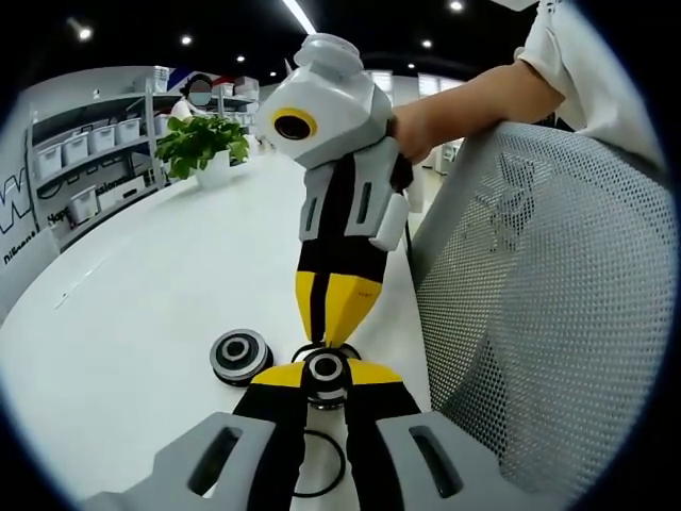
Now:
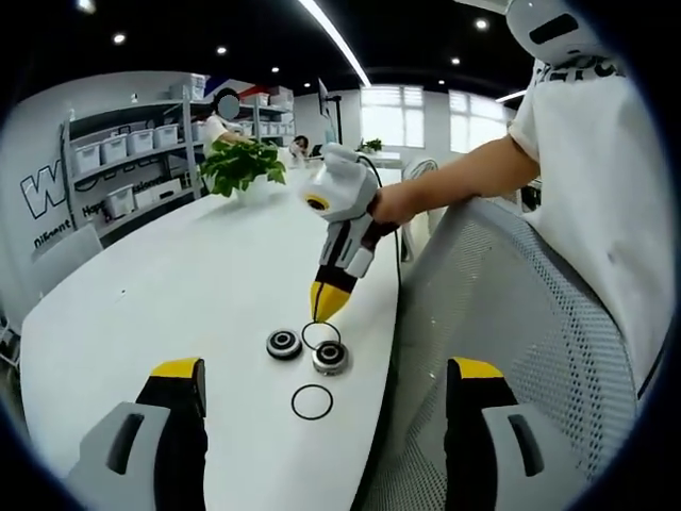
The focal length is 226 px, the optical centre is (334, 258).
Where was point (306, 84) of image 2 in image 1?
[272, 73]
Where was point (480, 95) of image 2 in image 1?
[451, 78]
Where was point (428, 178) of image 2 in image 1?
[441, 96]
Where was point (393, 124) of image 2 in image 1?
hidden
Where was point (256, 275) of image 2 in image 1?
[208, 255]
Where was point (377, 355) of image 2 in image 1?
[405, 358]
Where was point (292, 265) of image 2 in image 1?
[254, 238]
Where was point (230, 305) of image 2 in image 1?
[169, 298]
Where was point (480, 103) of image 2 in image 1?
[450, 86]
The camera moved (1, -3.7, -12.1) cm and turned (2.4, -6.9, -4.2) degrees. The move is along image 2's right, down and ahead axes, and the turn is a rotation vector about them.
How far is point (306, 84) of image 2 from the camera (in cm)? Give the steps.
Match in image 1: (272, 73)
Lens distortion: too large to triangulate
Estimated depth ≈ 433.8 cm
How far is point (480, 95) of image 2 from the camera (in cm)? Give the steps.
Match in image 1: (451, 78)
Lens distortion: too large to triangulate
Estimated depth ≈ 365.4 cm
